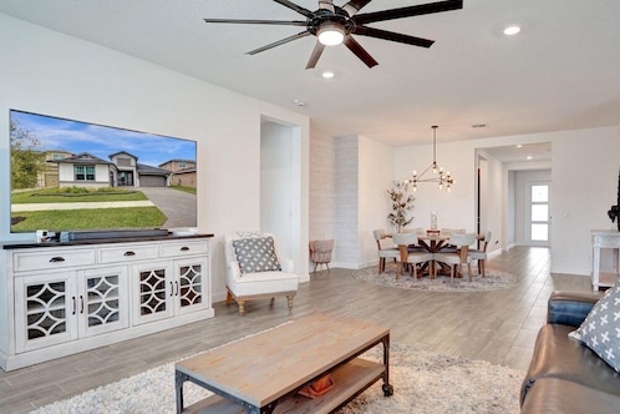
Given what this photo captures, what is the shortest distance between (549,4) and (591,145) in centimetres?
529

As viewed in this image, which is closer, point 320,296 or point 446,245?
point 320,296

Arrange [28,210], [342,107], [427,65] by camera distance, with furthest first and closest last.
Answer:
[342,107], [427,65], [28,210]

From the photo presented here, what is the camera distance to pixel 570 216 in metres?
6.91

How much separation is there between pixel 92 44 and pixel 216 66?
46.4 inches

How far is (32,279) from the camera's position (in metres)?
2.96

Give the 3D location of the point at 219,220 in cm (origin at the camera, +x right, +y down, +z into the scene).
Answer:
(-118, 18, 495)

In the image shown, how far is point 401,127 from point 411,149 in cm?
196

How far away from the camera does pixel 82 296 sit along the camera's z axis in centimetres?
322

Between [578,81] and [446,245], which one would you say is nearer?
[578,81]

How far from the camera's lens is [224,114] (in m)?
5.05

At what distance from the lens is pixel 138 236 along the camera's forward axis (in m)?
3.78

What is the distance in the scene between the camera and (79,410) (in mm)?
2219

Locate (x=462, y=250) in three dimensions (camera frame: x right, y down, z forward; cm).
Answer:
(252, 71, 584)

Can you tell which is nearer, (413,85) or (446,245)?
(413,85)

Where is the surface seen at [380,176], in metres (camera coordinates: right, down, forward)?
(1.69, -0.71, 8.59)

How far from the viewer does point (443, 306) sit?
14.8ft

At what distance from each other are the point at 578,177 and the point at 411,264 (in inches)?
147

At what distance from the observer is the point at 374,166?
8347mm

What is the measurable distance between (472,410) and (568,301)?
923 mm

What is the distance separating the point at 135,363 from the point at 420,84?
14.1ft

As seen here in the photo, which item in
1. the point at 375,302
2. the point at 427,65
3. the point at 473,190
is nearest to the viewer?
the point at 427,65

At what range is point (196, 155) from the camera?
444 centimetres
